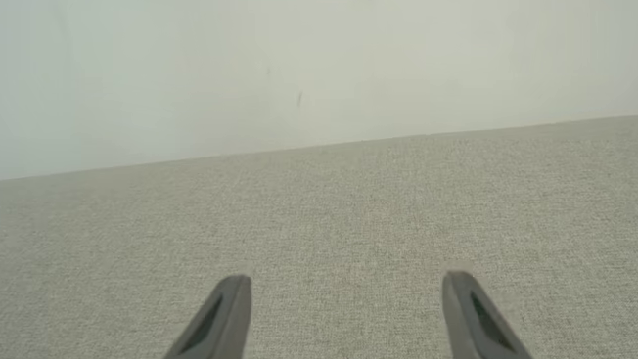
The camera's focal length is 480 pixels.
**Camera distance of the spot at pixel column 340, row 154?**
around 446 mm

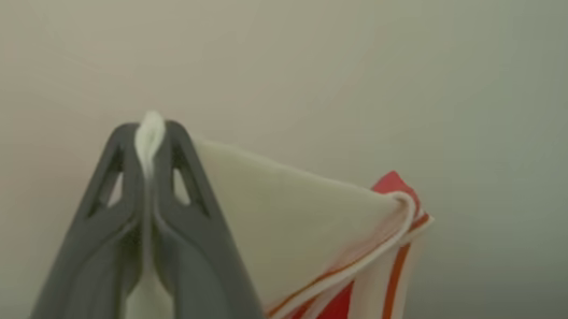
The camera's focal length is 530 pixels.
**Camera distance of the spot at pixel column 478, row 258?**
around 422 mm

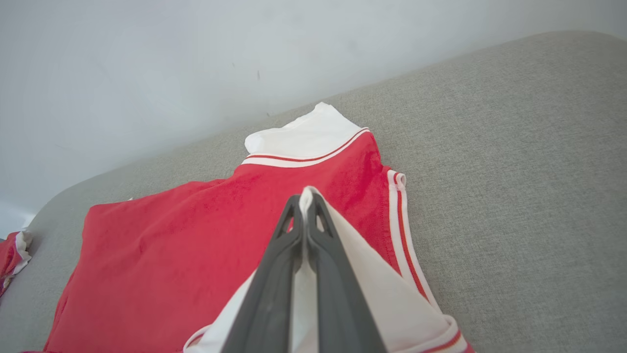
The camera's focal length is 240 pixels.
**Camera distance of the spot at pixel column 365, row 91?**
around 329 mm

